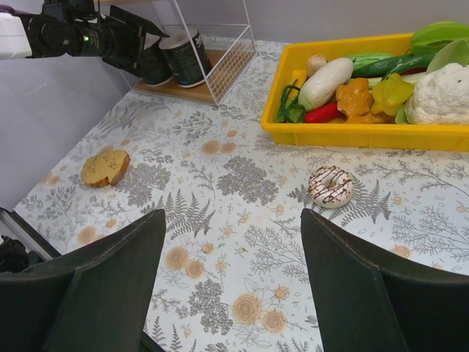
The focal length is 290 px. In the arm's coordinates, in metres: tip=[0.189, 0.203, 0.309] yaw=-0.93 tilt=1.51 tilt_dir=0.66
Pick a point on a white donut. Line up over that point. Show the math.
White donut: pixel (331, 185)
Going straight down, the gripper lands at: (299, 320)
Gap right in the picture ~ 0.077 m
Gap up in the picture ~ 0.185 m
Picture right, in the arm's axes = (cos(yaw), sin(yaw)) = (cos(-0.93), sin(-0.93)) = (0.598, -0.802)
Picture up, in the arm's axes = (-sin(yaw), cos(yaw)) = (0.802, 0.598)
Move = gap right * picture right + gap up * picture up = 0.077 * (0.598, -0.802) + 0.185 * (0.802, 0.598) = (0.194, 0.049) m
Target = tip + move = (0.189, 0.203) + (0.194, 0.049) = (0.383, 0.252) m
Distance to move = sqrt(0.194**2 + 0.049**2) = 0.200 m
Lined up already (within 0.02 m)? 0.200 >= 0.02, so no
